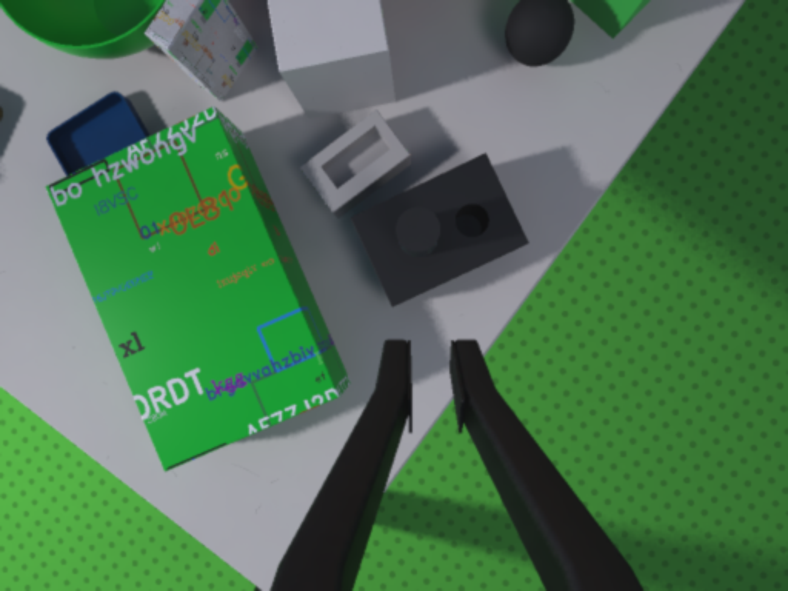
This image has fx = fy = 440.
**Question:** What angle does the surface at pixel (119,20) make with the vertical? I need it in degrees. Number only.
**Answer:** 90

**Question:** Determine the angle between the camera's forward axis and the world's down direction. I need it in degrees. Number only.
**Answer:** 3

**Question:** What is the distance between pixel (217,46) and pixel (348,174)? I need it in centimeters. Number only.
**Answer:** 11.4

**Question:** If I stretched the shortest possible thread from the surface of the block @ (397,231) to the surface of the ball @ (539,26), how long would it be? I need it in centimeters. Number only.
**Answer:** 7.0

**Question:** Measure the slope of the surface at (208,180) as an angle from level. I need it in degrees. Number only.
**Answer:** 0

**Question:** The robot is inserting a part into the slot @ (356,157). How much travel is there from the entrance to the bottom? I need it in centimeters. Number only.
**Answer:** 1.0

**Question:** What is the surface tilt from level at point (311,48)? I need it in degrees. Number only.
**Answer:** 0

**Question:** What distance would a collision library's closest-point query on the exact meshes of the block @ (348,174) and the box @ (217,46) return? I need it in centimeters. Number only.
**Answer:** 8.4

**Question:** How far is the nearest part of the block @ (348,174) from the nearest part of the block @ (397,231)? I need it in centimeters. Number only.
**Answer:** 1.3

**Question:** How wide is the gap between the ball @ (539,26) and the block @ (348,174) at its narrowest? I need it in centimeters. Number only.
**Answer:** 9.3

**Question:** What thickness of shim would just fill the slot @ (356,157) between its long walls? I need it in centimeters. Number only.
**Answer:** 1.9

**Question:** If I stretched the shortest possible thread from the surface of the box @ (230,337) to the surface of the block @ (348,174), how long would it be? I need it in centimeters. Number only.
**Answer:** 3.0

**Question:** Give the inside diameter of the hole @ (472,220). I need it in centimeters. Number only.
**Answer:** 2.1

